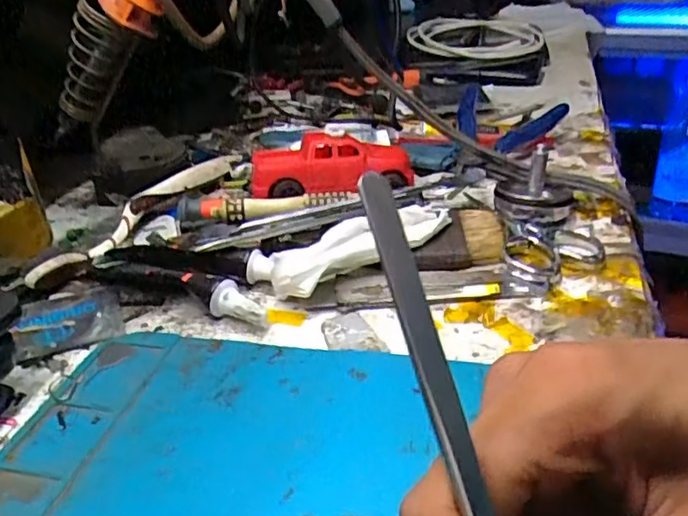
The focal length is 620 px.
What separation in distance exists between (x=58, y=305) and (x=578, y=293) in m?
0.241

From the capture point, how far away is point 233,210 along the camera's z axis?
1.102 ft

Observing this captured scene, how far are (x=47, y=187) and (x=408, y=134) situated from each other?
10.28 inches

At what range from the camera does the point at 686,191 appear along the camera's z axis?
3.475ft

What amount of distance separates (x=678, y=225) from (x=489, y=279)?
0.935m

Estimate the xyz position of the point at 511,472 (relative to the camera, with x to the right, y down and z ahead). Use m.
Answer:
(0.033, 0.042, 0.121)

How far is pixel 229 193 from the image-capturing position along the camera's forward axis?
0.405 m

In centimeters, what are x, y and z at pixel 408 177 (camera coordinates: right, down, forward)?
(3.8, -4.7, 36.3)

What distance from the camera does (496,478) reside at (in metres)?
0.121

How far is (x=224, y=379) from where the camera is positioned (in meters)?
0.239

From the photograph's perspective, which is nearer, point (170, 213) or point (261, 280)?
point (261, 280)

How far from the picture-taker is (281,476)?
19.8cm

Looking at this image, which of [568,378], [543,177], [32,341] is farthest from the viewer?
[543,177]

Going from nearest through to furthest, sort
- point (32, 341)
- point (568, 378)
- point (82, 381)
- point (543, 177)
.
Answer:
point (568, 378) → point (82, 381) → point (32, 341) → point (543, 177)

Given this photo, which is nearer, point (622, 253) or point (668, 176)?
point (622, 253)

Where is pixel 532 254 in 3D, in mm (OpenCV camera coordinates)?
(92, -1, 302)

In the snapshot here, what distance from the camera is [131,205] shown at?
1.167 feet

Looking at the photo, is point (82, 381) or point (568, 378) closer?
point (568, 378)

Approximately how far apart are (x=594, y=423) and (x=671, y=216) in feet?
3.564

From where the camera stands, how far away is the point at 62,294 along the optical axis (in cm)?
30.0

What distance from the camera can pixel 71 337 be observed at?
0.272 m

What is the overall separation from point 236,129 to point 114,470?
0.366 meters

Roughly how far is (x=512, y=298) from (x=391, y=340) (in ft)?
0.194
